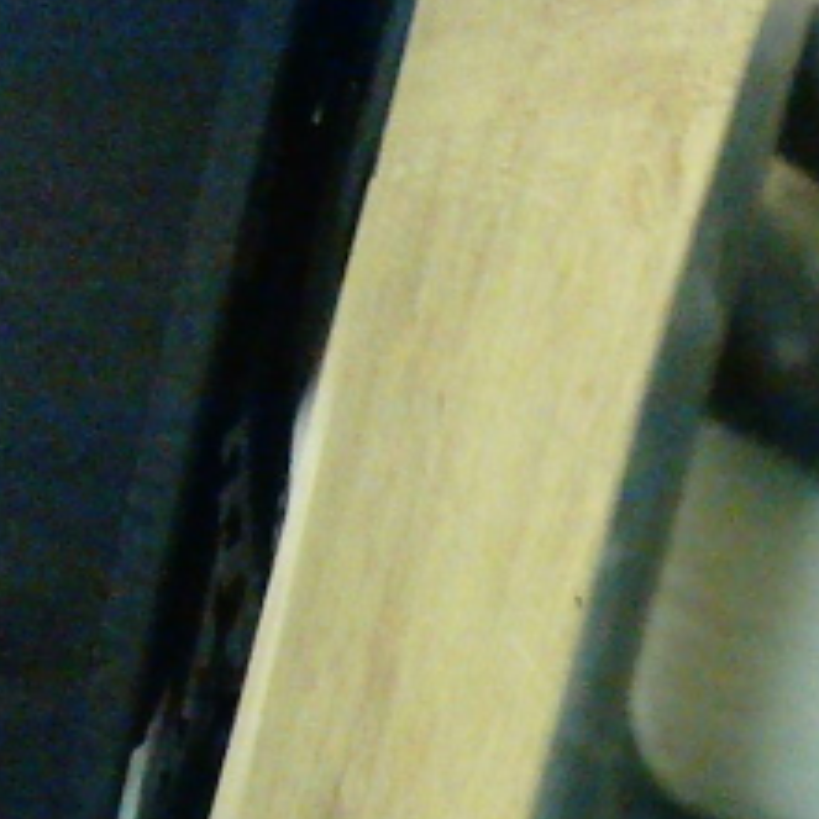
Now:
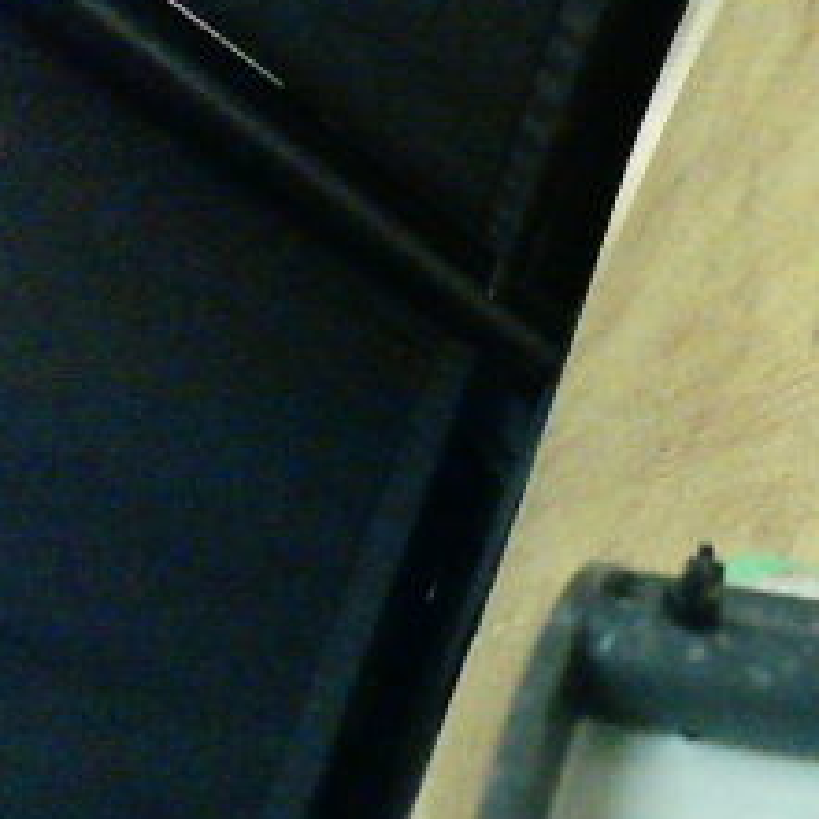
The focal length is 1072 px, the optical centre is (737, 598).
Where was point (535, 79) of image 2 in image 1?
out of view
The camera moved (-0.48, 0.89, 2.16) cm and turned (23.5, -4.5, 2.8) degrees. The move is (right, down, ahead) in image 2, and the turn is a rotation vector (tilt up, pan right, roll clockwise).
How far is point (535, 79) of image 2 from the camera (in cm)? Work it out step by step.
Match in image 1: out of view, so can't triangulate
Depth by eye: about 61.1 cm
